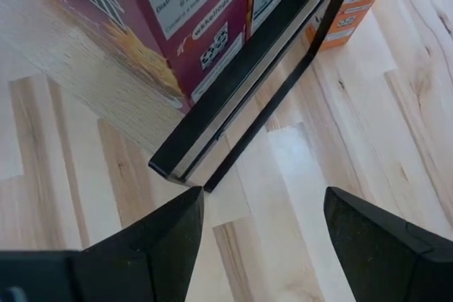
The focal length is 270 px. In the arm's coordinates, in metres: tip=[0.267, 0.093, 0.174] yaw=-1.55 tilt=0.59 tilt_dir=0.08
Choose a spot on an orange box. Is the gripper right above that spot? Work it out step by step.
Orange box: pixel (348, 25)
Spot straight below the gripper: (256, 209)
Gap right in the picture ~ 0.098 m
Gap up in the picture ~ 0.191 m
Picture right, in the arm's axes = (cos(yaw), sin(yaw)) = (cos(-1.55), sin(-1.55)) = (0.021, -1.000)
Picture up, in the arm's axes = (-sin(yaw), cos(yaw)) = (1.000, 0.021)
Move = gap right * picture right + gap up * picture up = 0.098 * (0.021, -1.000) + 0.191 * (1.000, 0.021) = (0.193, -0.094) m
Goal = tip + move = (0.267, 0.093) + (0.193, -0.094) = (0.460, -0.001) m
Distance to move = sqrt(0.193**2 + (-0.094)**2) = 0.215 m
Lined up (within 0.02 m)? 0.215 >= 0.02, so no
